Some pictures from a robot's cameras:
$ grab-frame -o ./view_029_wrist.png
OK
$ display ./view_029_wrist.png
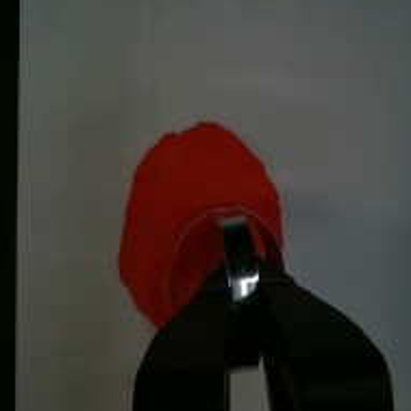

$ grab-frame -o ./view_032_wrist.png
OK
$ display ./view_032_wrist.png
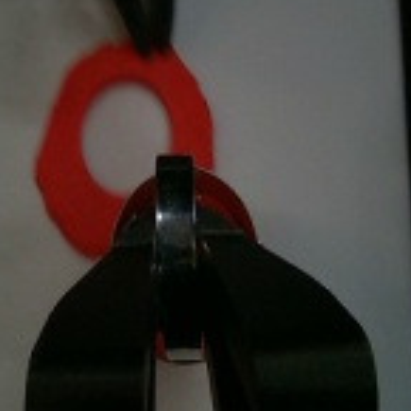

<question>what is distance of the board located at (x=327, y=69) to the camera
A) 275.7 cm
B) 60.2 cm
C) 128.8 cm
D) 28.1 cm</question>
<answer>D) 28.1 cm</answer>
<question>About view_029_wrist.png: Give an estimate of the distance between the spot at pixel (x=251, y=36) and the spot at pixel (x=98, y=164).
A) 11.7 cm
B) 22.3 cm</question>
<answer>A) 11.7 cm</answer>
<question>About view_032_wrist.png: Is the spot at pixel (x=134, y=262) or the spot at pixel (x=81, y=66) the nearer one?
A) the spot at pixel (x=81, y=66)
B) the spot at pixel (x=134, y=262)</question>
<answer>B) the spot at pixel (x=134, y=262)</answer>
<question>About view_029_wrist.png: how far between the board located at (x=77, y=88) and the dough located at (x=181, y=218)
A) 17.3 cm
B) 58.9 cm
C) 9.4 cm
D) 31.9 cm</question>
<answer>C) 9.4 cm</answer>
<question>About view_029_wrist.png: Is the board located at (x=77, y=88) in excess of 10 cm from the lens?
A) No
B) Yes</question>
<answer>B) Yes</answer>
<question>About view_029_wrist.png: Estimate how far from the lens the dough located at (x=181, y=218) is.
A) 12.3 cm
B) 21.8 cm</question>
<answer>B) 21.8 cm</answer>
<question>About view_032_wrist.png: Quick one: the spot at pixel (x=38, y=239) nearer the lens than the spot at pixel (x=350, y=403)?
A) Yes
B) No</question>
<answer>B) No</answer>
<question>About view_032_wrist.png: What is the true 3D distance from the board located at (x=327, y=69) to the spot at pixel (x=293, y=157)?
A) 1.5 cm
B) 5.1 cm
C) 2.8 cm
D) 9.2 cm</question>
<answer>B) 5.1 cm</answer>
